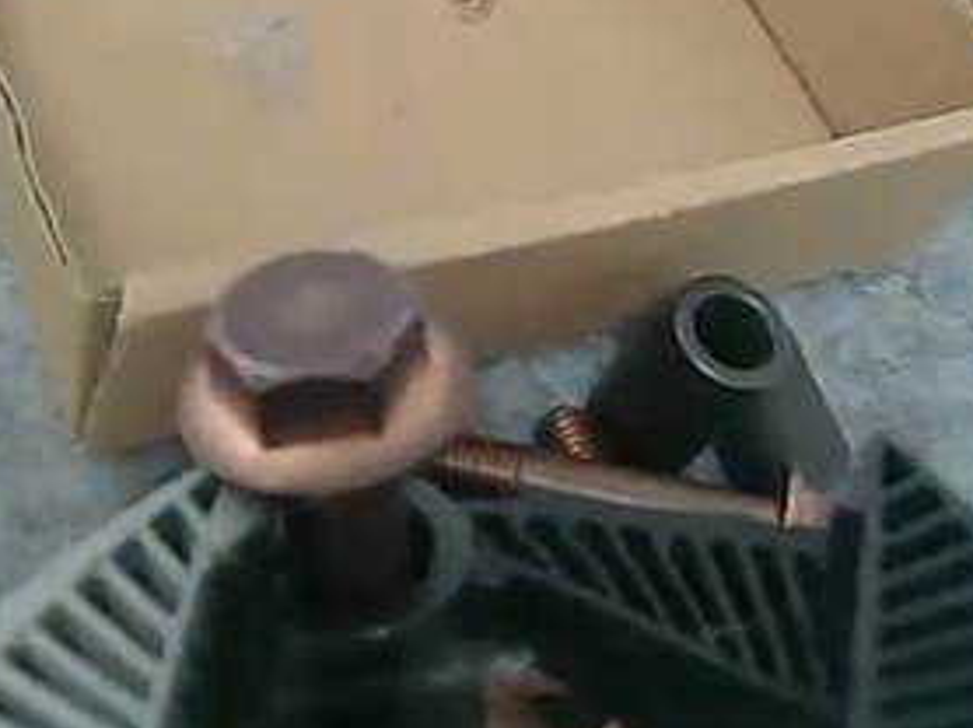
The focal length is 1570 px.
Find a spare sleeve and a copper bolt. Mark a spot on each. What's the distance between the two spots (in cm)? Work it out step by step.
Spare sleeve: at (715, 358), depth ≈ 23.0 cm
Copper bolt: at (327, 372), depth ≈ 11.1 cm
Difference across the image ≈ 4.7 cm
Depth difference = 23.0 − 11.1 = 11.9 cm
Total distance = √(difference across the image² + depth difference²) = √(4.7² + 11.9²) = 12.8 cm
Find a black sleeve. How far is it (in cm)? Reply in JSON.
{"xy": [365, 589], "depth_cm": 12.4}
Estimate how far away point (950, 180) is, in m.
0.265
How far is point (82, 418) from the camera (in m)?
0.209
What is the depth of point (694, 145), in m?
0.289
